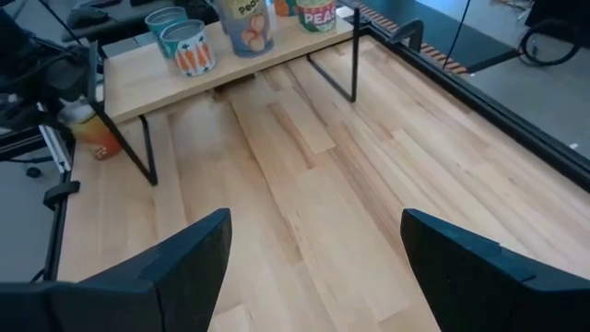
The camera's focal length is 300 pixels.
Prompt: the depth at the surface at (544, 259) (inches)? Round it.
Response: 14in

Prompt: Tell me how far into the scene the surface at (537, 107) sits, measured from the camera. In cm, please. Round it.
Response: 169cm

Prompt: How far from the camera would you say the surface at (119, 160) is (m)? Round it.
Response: 0.57m

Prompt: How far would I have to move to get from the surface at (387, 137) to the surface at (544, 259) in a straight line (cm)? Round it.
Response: 27cm

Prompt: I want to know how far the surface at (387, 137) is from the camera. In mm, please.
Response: 520mm

